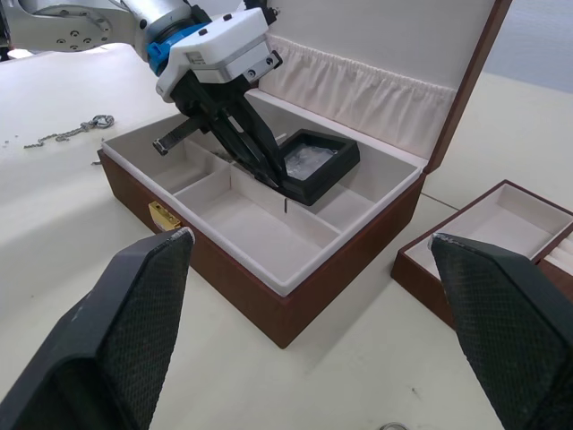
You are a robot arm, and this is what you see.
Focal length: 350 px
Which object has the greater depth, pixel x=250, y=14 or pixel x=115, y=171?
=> The more distant is pixel x=115, y=171.
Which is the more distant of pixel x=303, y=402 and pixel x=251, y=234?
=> Pixel x=251, y=234 is further.
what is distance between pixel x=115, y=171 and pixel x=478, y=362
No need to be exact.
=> The distance is about 0.30 m.
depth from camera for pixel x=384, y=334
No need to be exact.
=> The depth is 0.24 m.
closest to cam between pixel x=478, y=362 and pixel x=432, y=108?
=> The nearer one is pixel x=478, y=362.
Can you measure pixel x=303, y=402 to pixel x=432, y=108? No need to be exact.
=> The distance is about 0.24 m.
